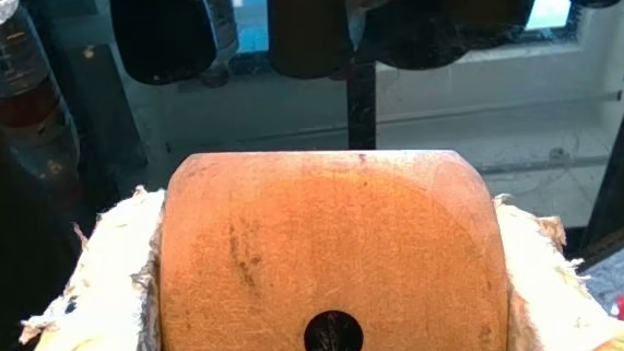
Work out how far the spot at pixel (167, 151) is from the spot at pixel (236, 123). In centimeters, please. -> 5.0 cm
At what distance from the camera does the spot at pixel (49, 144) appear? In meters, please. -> 0.461 m
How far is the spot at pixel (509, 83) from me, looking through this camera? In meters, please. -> 0.481 m
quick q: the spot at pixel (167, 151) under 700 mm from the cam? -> yes
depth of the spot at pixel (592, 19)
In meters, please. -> 0.524 m
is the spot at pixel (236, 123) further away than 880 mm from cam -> no
